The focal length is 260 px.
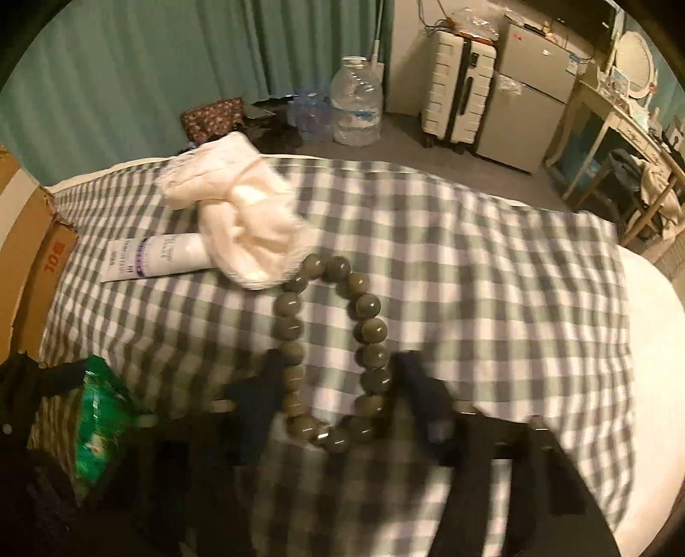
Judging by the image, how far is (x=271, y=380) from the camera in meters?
0.084

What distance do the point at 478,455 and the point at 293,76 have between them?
1824 mm

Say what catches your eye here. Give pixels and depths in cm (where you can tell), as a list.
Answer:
- bead bracelet [332, 347]
- checked cloth [492, 274]: 11.6 cm

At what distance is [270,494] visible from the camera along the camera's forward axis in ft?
0.260

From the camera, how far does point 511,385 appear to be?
91mm

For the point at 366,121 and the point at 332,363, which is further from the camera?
the point at 366,121

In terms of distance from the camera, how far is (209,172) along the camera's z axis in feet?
0.355

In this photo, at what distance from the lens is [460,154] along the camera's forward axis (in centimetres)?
111.4

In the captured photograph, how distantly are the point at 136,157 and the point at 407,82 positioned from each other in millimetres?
1446

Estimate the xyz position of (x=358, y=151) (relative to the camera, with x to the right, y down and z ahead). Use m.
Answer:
(0.080, -0.615, 1.108)

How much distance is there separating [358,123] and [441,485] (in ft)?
4.117

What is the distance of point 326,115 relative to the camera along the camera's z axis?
105.6cm

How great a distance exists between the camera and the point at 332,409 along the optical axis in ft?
0.322

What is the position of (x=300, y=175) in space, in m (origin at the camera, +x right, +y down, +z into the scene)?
(-0.025, -0.067, 0.150)

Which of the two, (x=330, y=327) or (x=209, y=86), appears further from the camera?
(x=209, y=86)

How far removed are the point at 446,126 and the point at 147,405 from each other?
54.08 inches

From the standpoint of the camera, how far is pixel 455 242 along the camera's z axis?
126mm
